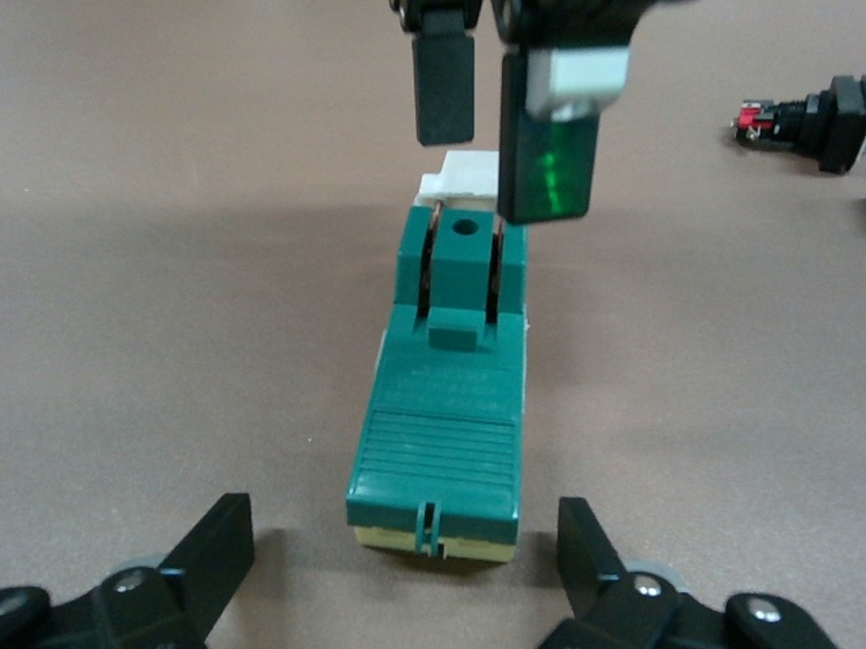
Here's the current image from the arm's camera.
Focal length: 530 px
* **the white lever at [466, 177] L/R of the jaws:** Right.
* **the load switch at [441, 391] relative offset (hand frame):** 12 mm to the right; 46 mm up; 10 mm back.
* **the white lever at [466, 177] approach-axis distance ahead of gripper:** 38 mm.
